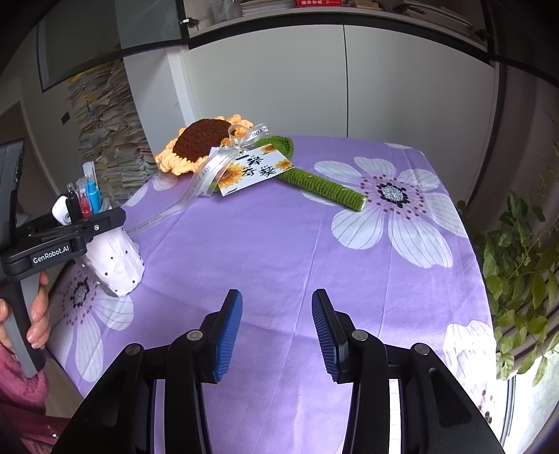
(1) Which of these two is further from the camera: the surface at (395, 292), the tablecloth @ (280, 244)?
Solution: tablecloth @ (280, 244)
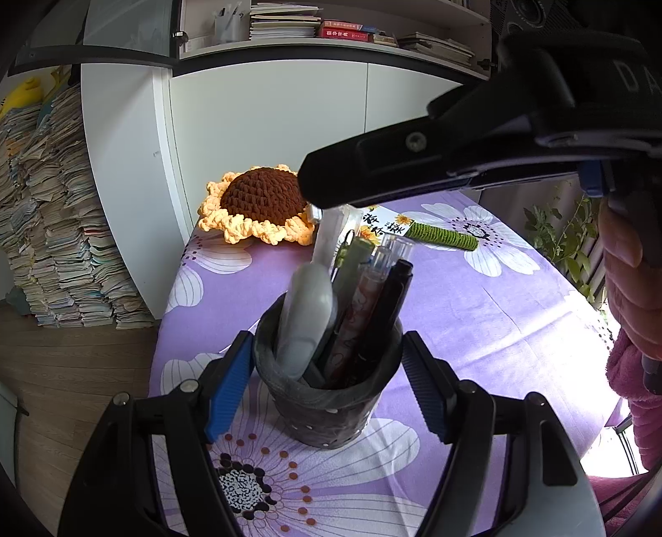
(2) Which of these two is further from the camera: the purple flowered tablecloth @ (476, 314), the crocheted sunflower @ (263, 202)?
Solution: crocheted sunflower
